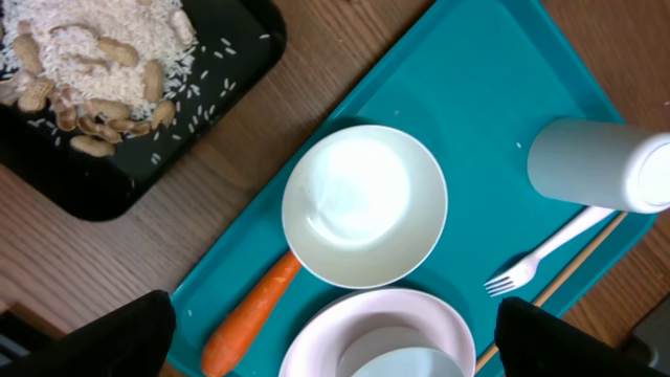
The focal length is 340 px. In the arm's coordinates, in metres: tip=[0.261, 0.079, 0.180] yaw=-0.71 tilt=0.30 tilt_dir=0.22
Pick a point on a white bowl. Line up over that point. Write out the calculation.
White bowl: pixel (363, 205)
Spot straight below the gripper: (295, 192)
Offset right in the image ≈ 0.059 m
Offset up in the image ≈ -0.021 m
Image right, in the arm's axes = (cos(yaw), sin(yaw)) = (cos(-0.71), sin(-0.71)) = (0.758, -0.652)
Image up, in the arm's axes = (-sin(yaw), cos(yaw)) = (0.652, 0.758)
Move = offset right * image right + offset up * image up = 0.059 * (0.758, -0.652) + (-0.021) * (0.652, 0.758) = (0.031, -0.054) m
Target = tip + move = (0.261, 0.079) + (0.031, -0.054) = (0.292, 0.025) m
Length of the move = sqrt(0.031^2 + (-0.054)^2) = 0.062 m
Lined up to begin with (within 0.02 m)? 0.062 >= 0.02, so no
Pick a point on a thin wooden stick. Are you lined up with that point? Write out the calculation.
Thin wooden stick: pixel (584, 252)
Spot straight below the gripper: (295, 192)
Offset right in the image ≈ 0.286 m
Offset up in the image ≈ -0.077 m
Image right, in the arm's axes = (cos(yaw), sin(yaw)) = (cos(-0.71), sin(-0.71)) = (0.758, -0.652)
Image up, in the arm's axes = (-sin(yaw), cos(yaw)) = (0.652, 0.758)
Move = offset right * image right + offset up * image up = 0.286 * (0.758, -0.652) + (-0.077) * (0.652, 0.758) = (0.167, -0.245) m
Target = tip + move = (0.261, 0.079) + (0.167, -0.245) = (0.428, -0.166) m
Length of the move = sqrt(0.167^2 + (-0.245)^2) = 0.297 m
Lined up (within 0.02 m)? 0.297 >= 0.02, so no
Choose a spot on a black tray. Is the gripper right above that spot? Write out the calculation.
Black tray: pixel (96, 186)
Spot straight below the gripper: (295, 192)
Offset right in the image ≈ -0.144 m
Offset up in the image ≈ -0.001 m
Image right, in the arm's axes = (cos(yaw), sin(yaw)) = (cos(-0.71), sin(-0.71)) = (0.758, -0.652)
Image up, in the arm's axes = (-sin(yaw), cos(yaw)) = (0.652, 0.758)
Move = offset right * image right + offset up * image up = -0.144 * (0.758, -0.652) + (-0.001) * (0.652, 0.758) = (-0.110, 0.093) m
Target = tip + move = (0.261, 0.079) + (-0.110, 0.093) = (0.151, 0.172) m
Length of the move = sqrt((-0.110)^2 + 0.093^2) = 0.144 m
Lined up (within 0.02 m)? 0.144 >= 0.02, so no
